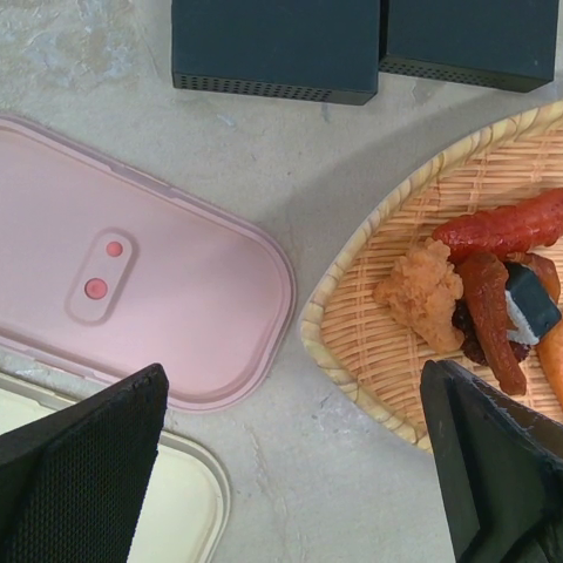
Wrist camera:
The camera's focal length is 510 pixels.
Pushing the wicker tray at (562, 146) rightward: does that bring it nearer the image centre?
no

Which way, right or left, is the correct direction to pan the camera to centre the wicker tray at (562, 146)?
right

